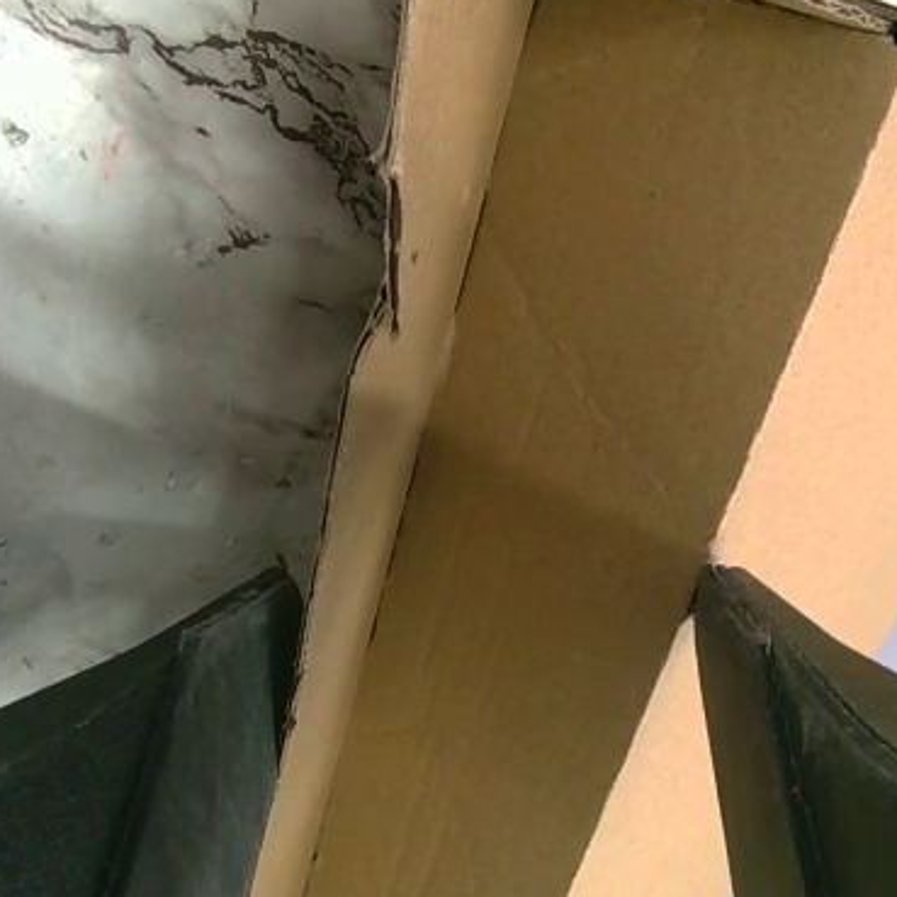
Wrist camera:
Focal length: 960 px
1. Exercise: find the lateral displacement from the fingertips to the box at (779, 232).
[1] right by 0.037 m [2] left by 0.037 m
1
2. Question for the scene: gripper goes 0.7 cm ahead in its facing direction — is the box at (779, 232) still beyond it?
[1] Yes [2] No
1
